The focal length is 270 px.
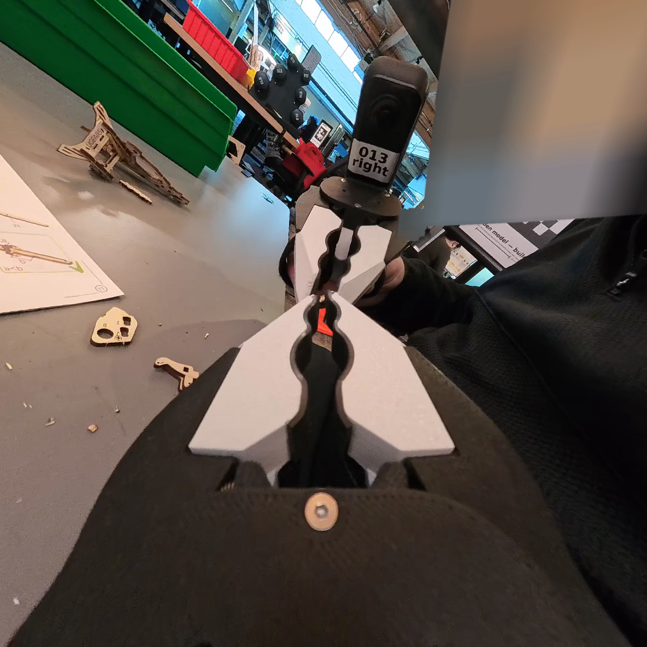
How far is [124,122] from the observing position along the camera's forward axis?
0.371 meters

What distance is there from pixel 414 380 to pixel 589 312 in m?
0.184

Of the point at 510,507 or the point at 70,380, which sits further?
the point at 70,380

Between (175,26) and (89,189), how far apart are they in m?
1.641

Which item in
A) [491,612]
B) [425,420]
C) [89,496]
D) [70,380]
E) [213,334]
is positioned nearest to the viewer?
[491,612]

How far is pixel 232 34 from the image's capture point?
485.6cm

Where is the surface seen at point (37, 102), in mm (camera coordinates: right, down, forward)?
(-292, -226, 278)

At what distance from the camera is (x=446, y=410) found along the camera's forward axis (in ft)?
0.238

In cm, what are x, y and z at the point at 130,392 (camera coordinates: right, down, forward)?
(-11.0, 4.0, 15.6)

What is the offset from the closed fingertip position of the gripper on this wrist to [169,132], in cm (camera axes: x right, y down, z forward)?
(-21.7, -25.4, 23.1)

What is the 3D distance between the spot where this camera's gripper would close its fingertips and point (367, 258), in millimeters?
51

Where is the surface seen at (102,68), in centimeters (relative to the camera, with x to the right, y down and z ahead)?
(-26.8, -31.0, 33.0)

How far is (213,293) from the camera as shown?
26.7 centimetres

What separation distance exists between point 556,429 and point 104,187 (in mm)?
407

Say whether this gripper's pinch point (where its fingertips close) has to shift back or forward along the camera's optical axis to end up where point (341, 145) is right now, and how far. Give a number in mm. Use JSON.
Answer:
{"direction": "forward", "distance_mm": 4538}

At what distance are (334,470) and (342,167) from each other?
2595 millimetres

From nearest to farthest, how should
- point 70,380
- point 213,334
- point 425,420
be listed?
point 425,420 → point 70,380 → point 213,334

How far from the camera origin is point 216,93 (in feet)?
1.666

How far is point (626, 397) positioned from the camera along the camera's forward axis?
0.447 feet

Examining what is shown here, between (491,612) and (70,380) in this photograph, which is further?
(70,380)

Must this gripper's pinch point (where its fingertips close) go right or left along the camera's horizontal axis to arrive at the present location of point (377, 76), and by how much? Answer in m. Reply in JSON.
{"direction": "right", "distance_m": 0.035}

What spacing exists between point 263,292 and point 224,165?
16.08 inches

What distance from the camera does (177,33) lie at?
1.251m

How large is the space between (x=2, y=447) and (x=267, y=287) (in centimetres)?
26.4

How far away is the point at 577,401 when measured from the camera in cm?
15.4

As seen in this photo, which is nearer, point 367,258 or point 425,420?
point 425,420

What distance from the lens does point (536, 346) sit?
0.188 m
